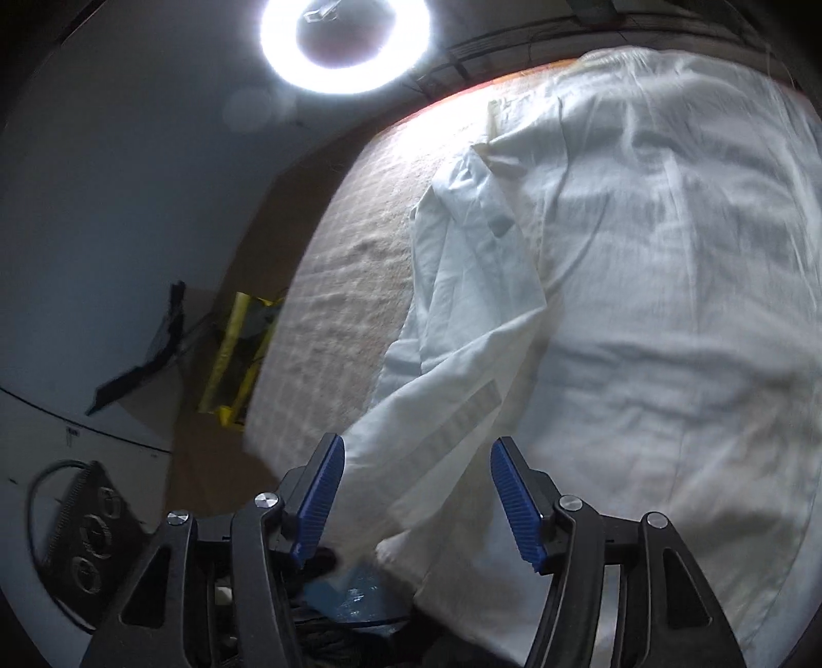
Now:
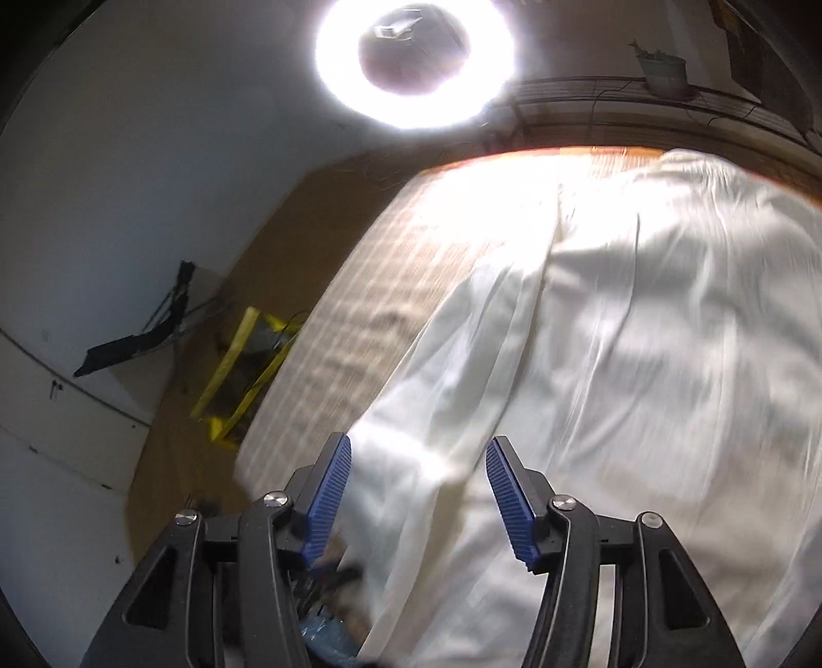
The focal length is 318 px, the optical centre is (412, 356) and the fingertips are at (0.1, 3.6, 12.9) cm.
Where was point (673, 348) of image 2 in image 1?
[616, 185]
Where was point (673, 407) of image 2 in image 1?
[631, 231]
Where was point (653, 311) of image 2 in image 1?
[590, 166]
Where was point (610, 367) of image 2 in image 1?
[559, 213]
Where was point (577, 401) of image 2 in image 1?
[535, 245]
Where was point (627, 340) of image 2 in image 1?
[570, 192]
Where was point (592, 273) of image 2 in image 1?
[527, 151]
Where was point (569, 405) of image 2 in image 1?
[528, 251]
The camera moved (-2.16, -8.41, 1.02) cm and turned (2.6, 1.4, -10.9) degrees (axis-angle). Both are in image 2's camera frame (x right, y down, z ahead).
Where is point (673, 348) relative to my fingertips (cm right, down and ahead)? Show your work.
Match in image 1: (616, 185)
Lens distortion: too large to triangulate
Depth by eye ≈ 17.6 cm
Right of the camera ≈ 19.3 cm
Down from the camera ≈ -0.6 cm
Offset = (right, down, depth) − fingertips = (19.3, -0.6, 17.6) − (0.1, 3.6, 12.9) = (19.2, -4.2, 4.7) cm
Would closing now pinch that exact spot? no
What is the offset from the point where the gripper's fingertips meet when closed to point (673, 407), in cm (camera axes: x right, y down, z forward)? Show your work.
Match in image 1: (631, 231)
Lens distortion: too large to triangulate
Depth by eye ≈ 16.1 cm
Right of the camera ≈ 17.8 cm
Down from the camera ≈ 3.4 cm
Offset = (right, down, depth) − fingertips = (17.8, 3.4, 16.1) − (0.1, 3.6, 12.9) = (17.7, -0.2, 3.2) cm
Would closing now pinch that exact spot? no
